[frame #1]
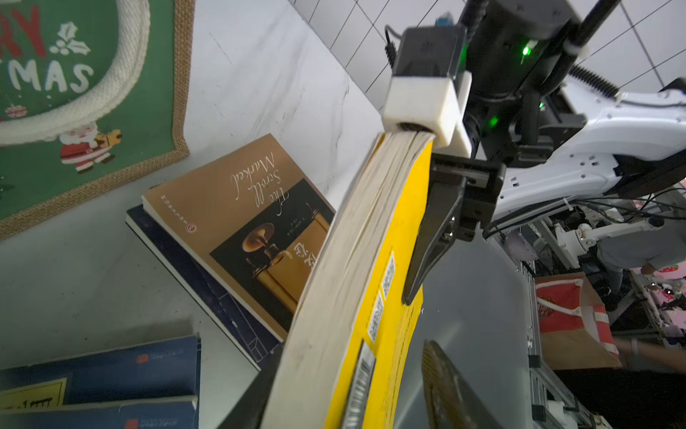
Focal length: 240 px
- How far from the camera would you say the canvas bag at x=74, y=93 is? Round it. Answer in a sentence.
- The canvas bag at x=74, y=93 has a depth from the camera of 7 inches.
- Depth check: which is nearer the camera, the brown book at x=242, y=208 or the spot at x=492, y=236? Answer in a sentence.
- In the depth comparison of the brown book at x=242, y=208 and the spot at x=492, y=236, the closer one is the brown book at x=242, y=208.
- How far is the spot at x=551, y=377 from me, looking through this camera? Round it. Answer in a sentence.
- Relative to the camera, the spot at x=551, y=377 sits at a depth of 24 inches.
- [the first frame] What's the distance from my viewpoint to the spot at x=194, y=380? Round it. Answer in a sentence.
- The range from the camera to the spot at x=194, y=380 is 8 inches.
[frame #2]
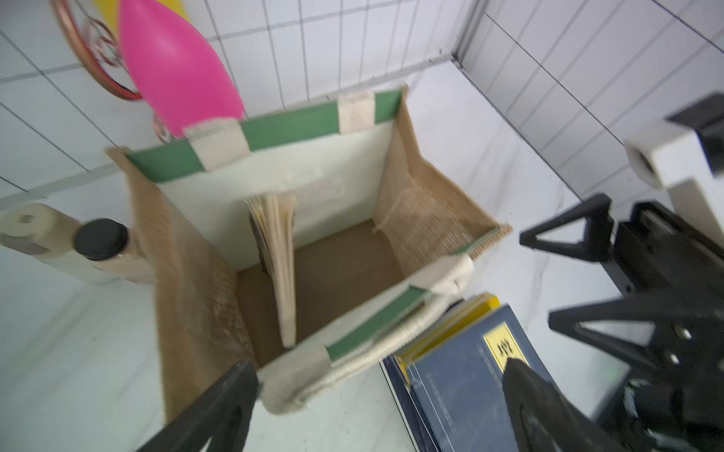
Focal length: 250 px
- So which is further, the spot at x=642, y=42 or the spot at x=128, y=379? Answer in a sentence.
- Comparing the spot at x=642, y=42 with the spot at x=128, y=379, the object at greater depth is the spot at x=642, y=42.
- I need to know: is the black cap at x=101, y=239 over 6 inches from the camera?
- Yes.
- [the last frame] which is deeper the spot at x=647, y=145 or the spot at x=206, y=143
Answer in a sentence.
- Of the spot at x=647, y=145 and the spot at x=206, y=143, the camera is farther from the spot at x=206, y=143.
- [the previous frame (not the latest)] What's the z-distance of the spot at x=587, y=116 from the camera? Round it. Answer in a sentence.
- Measured from the camera, the spot at x=587, y=116 is 10 inches away.
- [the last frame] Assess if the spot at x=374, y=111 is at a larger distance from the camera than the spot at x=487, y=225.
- Yes.
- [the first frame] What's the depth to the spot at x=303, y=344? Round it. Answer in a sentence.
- The camera is separated from the spot at x=303, y=344 by 3 inches.
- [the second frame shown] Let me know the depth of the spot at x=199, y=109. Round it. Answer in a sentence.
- The spot at x=199, y=109 sits 10 inches from the camera.
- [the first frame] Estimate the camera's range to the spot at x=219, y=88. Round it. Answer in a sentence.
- The range from the camera to the spot at x=219, y=88 is 14 inches.
